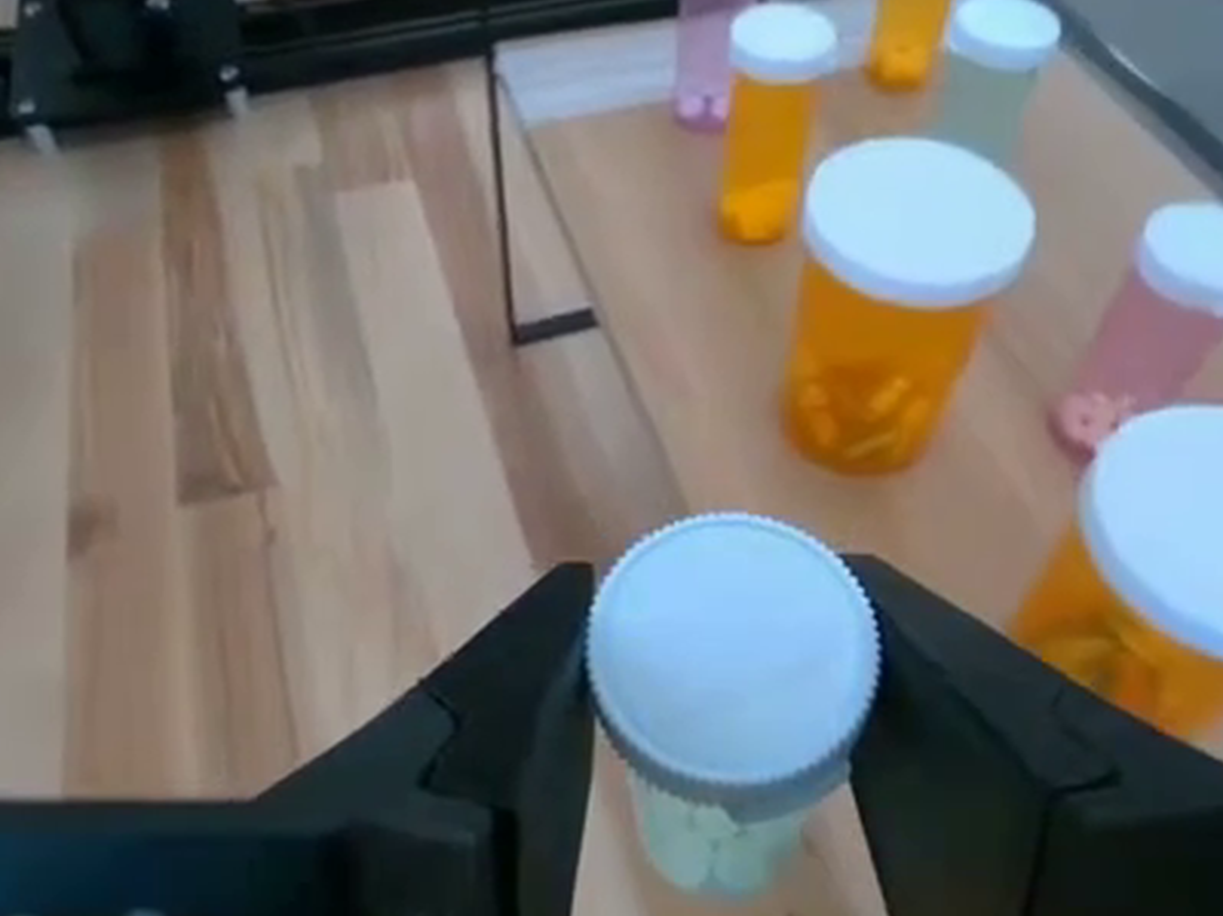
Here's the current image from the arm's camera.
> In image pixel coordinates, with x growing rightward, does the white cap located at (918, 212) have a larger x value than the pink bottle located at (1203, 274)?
no
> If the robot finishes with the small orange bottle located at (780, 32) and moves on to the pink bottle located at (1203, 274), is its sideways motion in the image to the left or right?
right
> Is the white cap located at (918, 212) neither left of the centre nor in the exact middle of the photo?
yes
